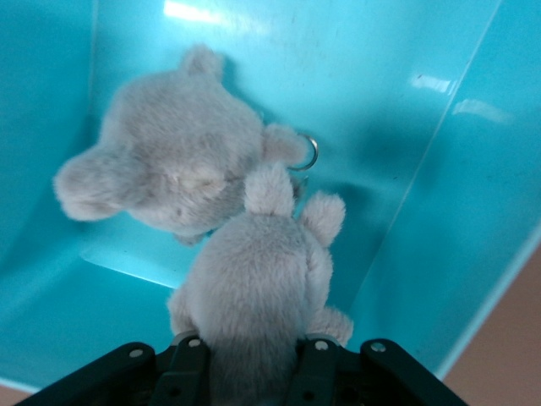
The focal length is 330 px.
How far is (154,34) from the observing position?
7.66 inches

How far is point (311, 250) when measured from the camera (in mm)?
124

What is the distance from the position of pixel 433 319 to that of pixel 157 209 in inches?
5.73

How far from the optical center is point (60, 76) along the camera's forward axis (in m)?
0.184

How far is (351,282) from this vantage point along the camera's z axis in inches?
9.78

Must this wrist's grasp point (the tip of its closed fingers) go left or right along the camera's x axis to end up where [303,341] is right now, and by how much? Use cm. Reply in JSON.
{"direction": "right", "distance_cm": 2.1}

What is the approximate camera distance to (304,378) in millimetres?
94

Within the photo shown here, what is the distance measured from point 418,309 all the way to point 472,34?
0.156 meters

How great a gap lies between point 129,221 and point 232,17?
15.7 centimetres

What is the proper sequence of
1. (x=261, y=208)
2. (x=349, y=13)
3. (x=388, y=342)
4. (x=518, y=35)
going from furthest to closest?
(x=349, y=13) > (x=518, y=35) > (x=261, y=208) > (x=388, y=342)

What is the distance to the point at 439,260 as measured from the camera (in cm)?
16.9

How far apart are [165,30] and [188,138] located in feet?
0.276

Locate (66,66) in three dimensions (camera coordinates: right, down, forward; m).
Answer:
(-0.118, -0.080, 0.186)

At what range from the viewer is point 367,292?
0.786 ft

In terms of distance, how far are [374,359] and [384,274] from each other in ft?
0.420

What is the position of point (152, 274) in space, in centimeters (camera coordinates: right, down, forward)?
(-9.6, 5.4, 26.1)

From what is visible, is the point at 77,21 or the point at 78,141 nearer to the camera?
the point at 77,21

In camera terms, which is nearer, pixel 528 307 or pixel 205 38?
pixel 205 38

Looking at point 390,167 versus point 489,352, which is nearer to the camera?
point 390,167

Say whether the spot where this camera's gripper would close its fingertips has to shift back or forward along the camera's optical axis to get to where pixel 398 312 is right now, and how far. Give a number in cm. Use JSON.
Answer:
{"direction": "forward", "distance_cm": 2.7}

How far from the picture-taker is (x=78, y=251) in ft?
0.820

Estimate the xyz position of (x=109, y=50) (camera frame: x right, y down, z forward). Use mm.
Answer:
(-101, -96, 200)

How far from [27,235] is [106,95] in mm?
100

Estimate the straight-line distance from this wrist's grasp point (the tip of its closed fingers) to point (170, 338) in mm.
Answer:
89

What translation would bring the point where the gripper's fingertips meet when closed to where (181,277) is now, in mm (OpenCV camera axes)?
(-63, -6, 96)

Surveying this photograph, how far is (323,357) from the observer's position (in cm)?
10.7

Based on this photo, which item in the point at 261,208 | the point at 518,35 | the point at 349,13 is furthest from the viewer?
the point at 349,13
